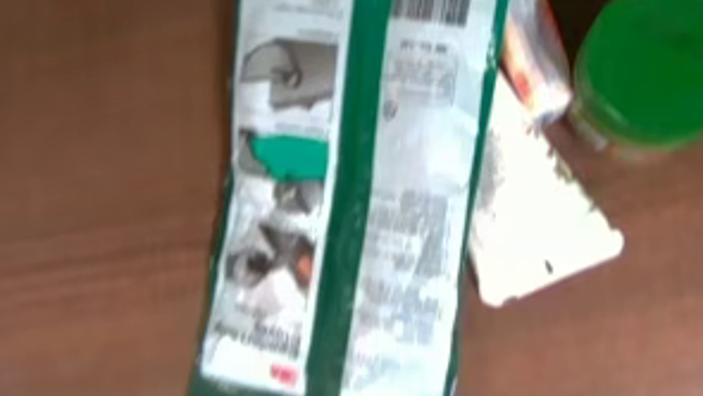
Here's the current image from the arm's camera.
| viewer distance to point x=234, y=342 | 41.1 cm |
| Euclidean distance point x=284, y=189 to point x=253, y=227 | 2.8 cm |
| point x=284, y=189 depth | 39.1 cm |
